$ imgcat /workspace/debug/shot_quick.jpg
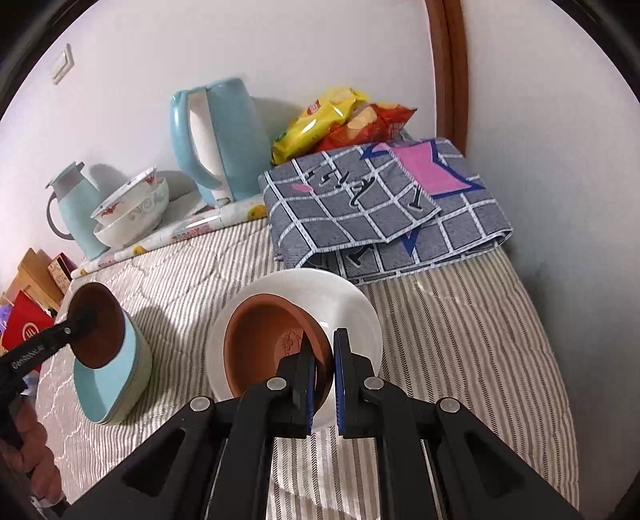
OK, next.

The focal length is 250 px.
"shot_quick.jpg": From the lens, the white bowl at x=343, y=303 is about 18cm away.
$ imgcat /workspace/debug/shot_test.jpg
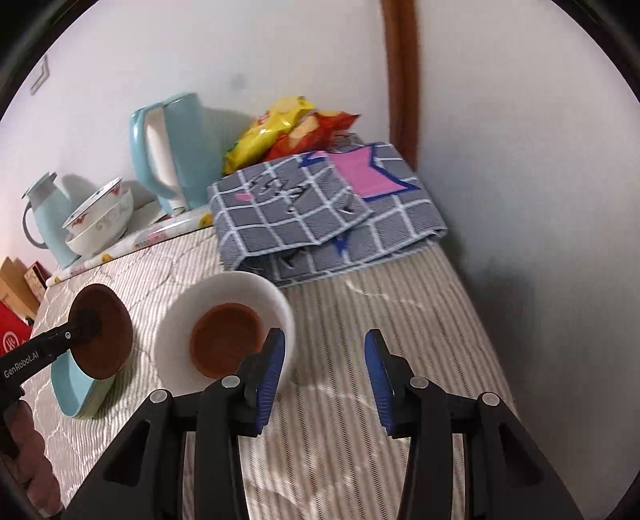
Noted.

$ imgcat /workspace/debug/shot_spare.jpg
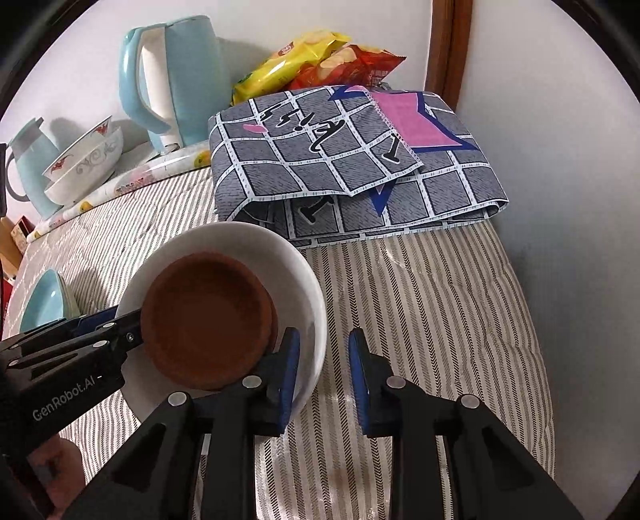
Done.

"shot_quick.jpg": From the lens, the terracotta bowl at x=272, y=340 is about 13cm away.
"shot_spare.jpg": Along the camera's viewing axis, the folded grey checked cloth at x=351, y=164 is 20cm out.
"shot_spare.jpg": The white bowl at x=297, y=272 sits 12cm from the camera.
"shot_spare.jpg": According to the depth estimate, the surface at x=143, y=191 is 25cm from the camera.
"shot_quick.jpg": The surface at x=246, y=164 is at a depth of 33cm.
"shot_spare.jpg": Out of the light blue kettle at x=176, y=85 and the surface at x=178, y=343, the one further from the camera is the light blue kettle at x=176, y=85.
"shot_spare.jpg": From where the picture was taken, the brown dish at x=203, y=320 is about 12cm away.
